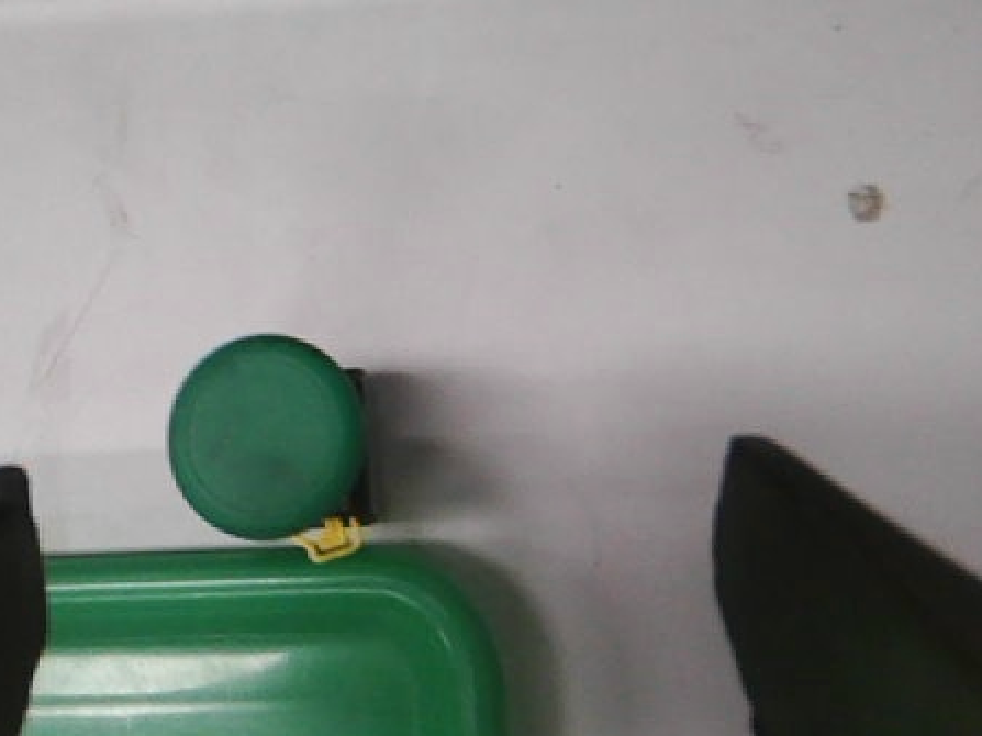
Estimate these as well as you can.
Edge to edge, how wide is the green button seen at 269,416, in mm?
37
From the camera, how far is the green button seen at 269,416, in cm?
20.7
